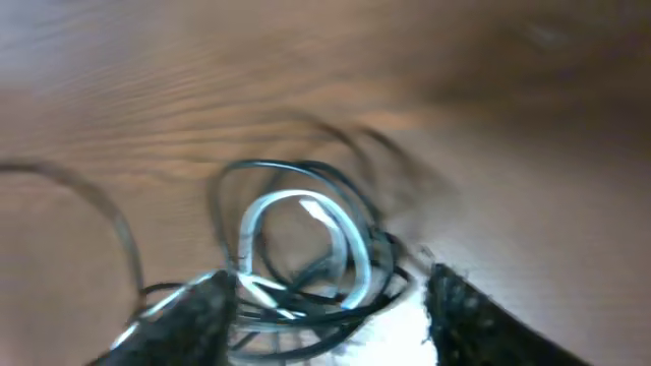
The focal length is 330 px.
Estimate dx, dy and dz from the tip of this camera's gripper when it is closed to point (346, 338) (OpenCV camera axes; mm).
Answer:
(17, 75, 136)

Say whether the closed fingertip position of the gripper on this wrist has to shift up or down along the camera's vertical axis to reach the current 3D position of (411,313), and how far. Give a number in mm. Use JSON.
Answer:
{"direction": "down", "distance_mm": 51}

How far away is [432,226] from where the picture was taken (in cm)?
20.8

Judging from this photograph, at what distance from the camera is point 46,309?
1.252 feet

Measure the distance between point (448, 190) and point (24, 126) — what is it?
1.611 feet

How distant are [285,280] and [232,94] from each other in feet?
0.51

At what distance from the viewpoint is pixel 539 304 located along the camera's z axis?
7.27 inches

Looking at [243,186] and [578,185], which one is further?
[243,186]

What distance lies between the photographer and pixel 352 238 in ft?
0.75

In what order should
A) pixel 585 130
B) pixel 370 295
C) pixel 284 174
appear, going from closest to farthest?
pixel 585 130 → pixel 370 295 → pixel 284 174

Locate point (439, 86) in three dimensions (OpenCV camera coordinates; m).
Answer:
(0.074, -0.060, 0.207)

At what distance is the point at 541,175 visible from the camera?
0.606 ft

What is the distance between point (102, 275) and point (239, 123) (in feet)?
0.75

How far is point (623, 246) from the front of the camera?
170 mm

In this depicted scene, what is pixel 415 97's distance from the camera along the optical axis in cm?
21.3

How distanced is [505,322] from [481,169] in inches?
5.98

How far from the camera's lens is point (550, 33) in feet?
0.60

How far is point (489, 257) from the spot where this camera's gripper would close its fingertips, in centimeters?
14.2

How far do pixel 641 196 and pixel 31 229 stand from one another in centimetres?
56.5

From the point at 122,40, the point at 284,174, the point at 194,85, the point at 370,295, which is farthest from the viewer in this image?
the point at 122,40

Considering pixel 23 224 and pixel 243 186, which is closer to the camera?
pixel 243 186

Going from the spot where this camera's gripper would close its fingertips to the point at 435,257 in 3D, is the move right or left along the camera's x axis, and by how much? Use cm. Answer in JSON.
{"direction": "right", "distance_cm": 7.2}

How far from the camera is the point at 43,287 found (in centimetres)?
38.4

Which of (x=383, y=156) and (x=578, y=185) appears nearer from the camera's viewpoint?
(x=578, y=185)

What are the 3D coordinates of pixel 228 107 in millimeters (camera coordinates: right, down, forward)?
(-78, -62, 274)

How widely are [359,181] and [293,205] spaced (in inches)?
2.16

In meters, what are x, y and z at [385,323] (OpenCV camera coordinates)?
(0.042, 0.095, 0.220)
